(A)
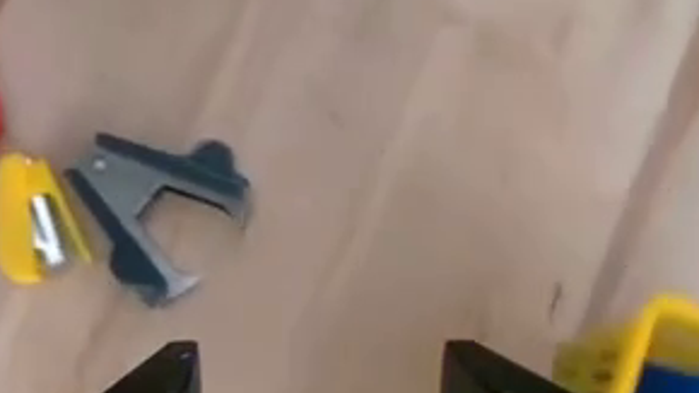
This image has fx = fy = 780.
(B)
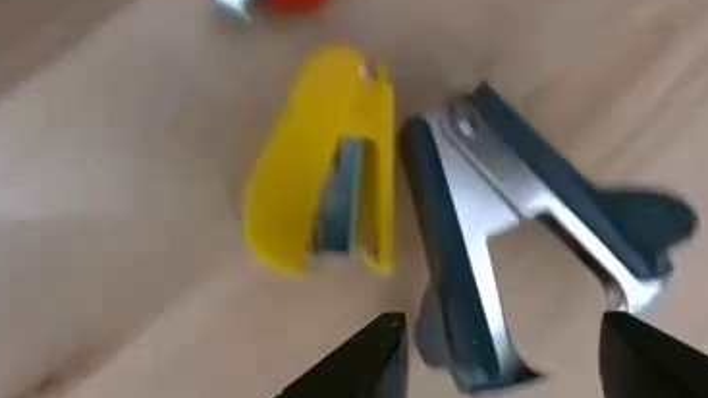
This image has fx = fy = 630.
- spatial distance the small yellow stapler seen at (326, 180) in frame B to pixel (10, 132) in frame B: 5.2cm
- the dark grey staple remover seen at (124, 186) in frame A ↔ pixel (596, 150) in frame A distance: 16.7cm
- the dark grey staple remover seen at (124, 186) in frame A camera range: 23.0cm
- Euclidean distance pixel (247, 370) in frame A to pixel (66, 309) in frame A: 6.1cm
